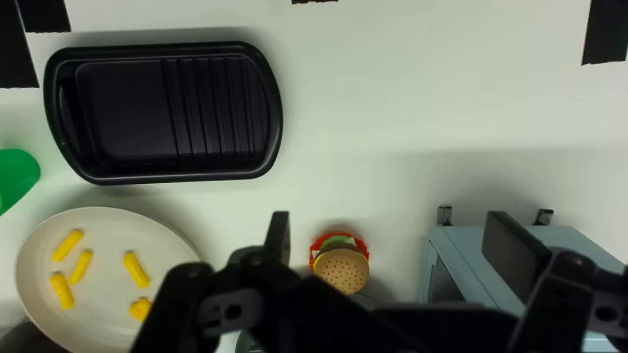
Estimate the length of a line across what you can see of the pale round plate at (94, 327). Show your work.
Actual size ≈ 15.7 cm
Opposite edges: (37, 226), (132, 301)
Apparent size = √((132 - 37)² + (301 - 226)²) = 121 px
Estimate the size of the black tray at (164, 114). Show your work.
Actual size ≈ 25.5 cm
Opposite edges: (47, 117), (281, 109)
Apparent size = √((281 - 47)² + (117 - 109)²) = 234 px
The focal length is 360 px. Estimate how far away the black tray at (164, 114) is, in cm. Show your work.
Distance from the camera = focal length × actual size / apparent size = 360 × 25.5 / 234 = 39.2 cm
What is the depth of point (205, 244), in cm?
48.6
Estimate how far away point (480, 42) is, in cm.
39.7
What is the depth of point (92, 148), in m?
0.430
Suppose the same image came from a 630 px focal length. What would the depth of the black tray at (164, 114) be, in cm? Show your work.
Distance from the camera = focal length × actual size / apparent size = 630 × 25.5 / 234 = 68.7 cm
